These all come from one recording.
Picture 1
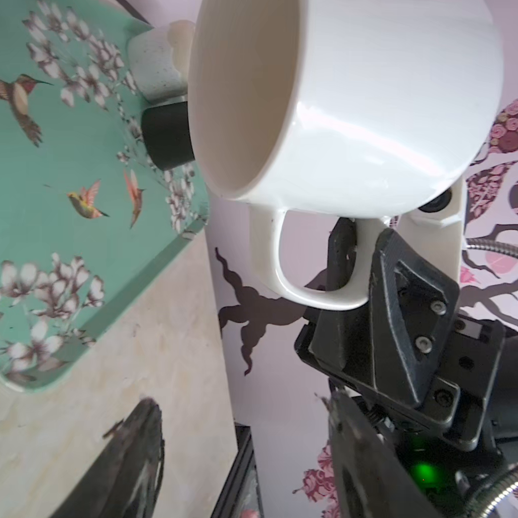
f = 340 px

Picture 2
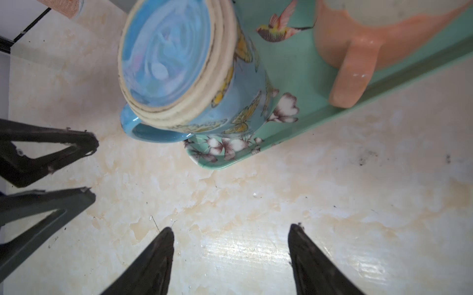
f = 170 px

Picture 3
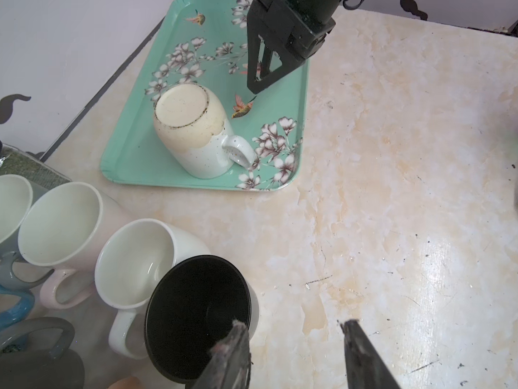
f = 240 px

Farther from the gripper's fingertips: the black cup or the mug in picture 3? mug
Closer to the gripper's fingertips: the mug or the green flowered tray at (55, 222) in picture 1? mug
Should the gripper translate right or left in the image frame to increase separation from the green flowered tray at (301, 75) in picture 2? left
